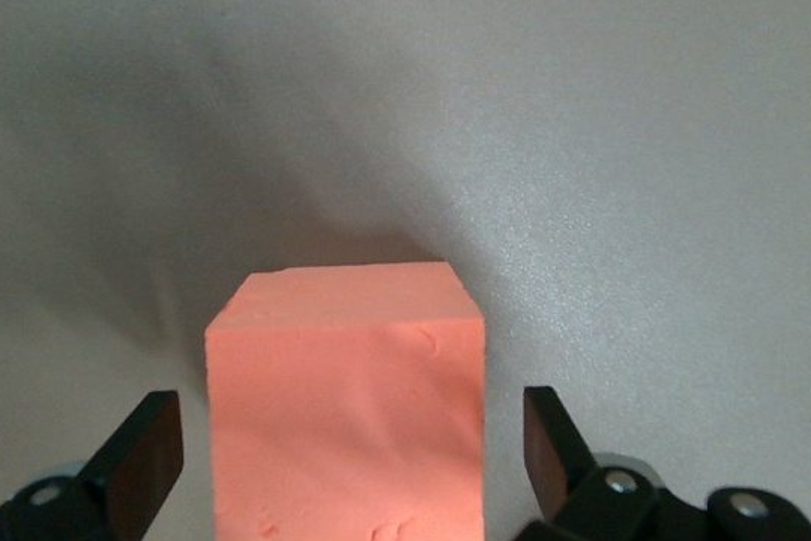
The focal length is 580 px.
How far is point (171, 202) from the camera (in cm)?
17.8
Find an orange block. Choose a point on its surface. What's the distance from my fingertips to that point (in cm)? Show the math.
Where the fingertips would meet: pixel (354, 396), depth ≈ 16.4 cm
Orange block: pixel (347, 370), depth ≈ 12.3 cm
Ahead = object depth - fingertip depth = 12.3 - 16.4 = -4.1 cm
Right of the fingertips ≈ 0.1 cm
Down from the fingertips ≈ -2.0 cm
Total distance = sqrt(ahead^2 + right^2 + down^2) = sqrt((-4.1)^2 + 0.1^2 + (-2.0)^2) = 4.6 cm
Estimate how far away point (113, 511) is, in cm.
11.2
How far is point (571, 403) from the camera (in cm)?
19.0
